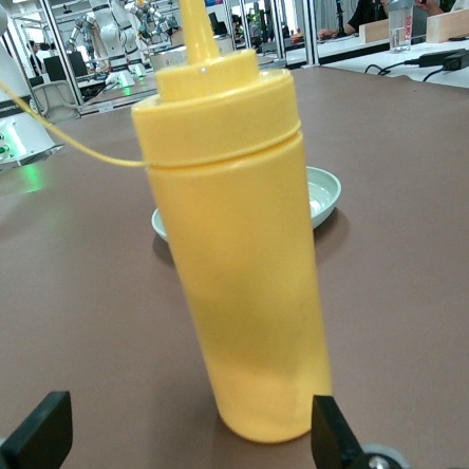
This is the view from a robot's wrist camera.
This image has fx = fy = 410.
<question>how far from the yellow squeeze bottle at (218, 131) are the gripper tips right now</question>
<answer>105mm</answer>
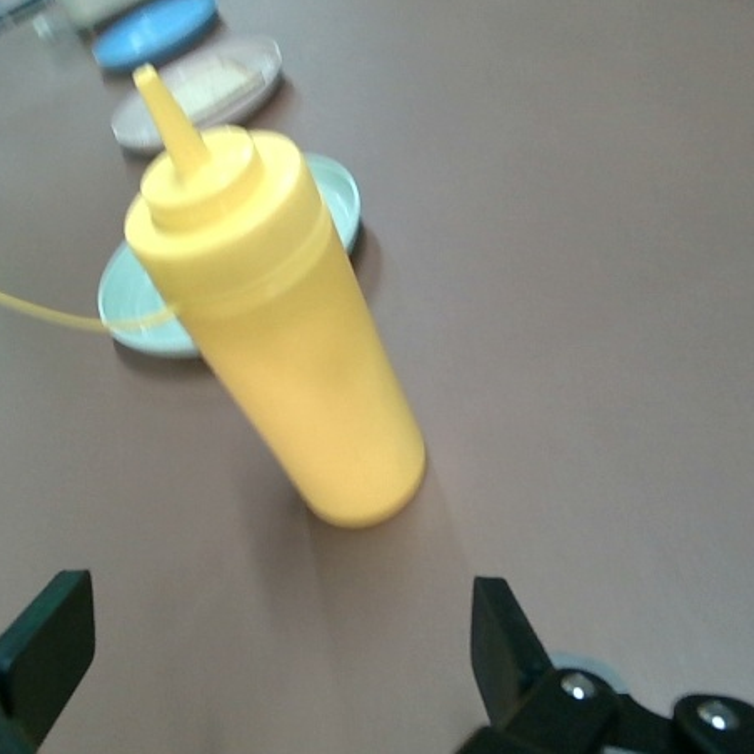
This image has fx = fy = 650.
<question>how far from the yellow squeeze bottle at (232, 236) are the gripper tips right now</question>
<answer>97mm</answer>
